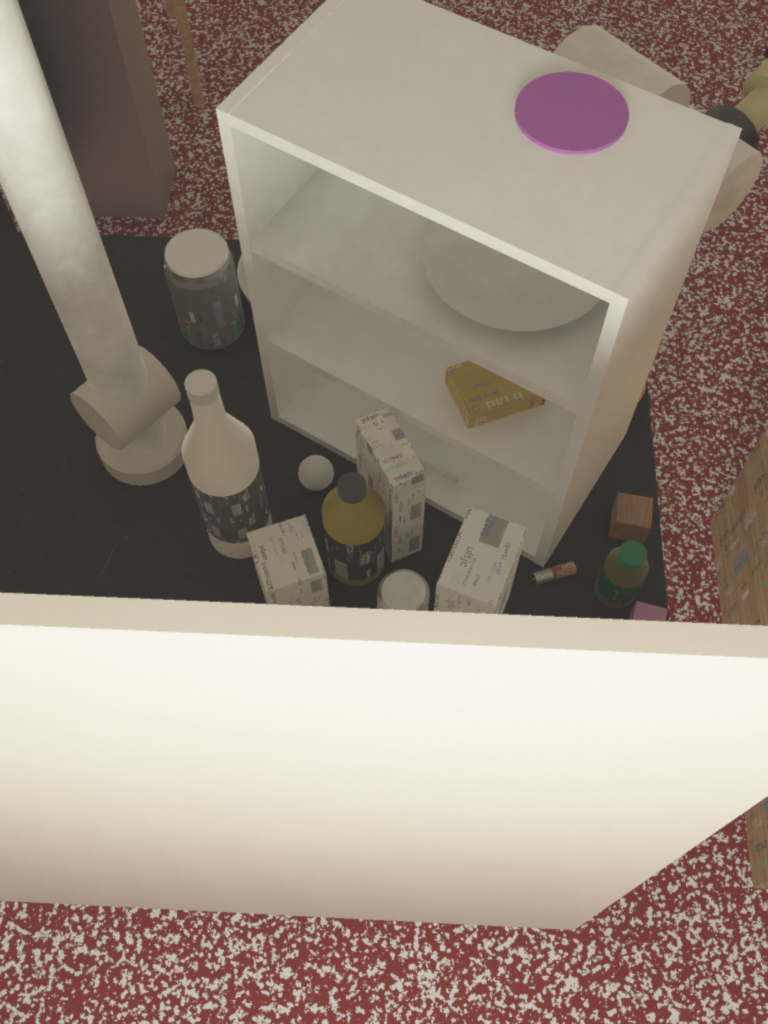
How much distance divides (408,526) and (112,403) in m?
0.354

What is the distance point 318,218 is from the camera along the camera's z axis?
102.2 cm

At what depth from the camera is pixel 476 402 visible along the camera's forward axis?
1069mm

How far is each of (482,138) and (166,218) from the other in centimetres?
182.5

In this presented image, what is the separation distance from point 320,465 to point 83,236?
401 millimetres

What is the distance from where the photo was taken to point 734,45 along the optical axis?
282.0cm

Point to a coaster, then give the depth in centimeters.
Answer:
[571,113], 86.4 centimeters

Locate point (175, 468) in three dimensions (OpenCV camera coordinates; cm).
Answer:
(-25.4, -5.3, 124.7)

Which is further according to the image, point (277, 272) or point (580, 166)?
point (277, 272)

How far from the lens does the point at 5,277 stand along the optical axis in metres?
1.405

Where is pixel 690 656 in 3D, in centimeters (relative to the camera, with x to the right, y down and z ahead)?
(17.5, 8.2, 58.3)

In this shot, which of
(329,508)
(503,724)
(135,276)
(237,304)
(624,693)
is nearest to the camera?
(624,693)

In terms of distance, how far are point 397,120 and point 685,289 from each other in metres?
1.708

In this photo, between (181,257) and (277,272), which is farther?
(181,257)

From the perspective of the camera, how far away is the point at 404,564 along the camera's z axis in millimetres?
1198

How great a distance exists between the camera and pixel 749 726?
69.4cm

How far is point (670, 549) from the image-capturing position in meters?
2.091

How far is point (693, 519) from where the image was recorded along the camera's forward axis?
212.3 centimetres
